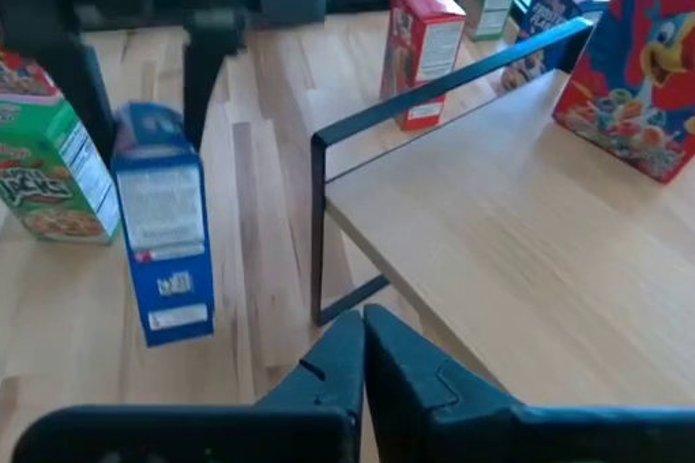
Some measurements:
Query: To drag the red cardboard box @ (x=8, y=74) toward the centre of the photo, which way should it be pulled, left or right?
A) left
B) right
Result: B
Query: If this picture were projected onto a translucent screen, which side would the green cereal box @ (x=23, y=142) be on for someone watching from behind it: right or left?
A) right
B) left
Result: A
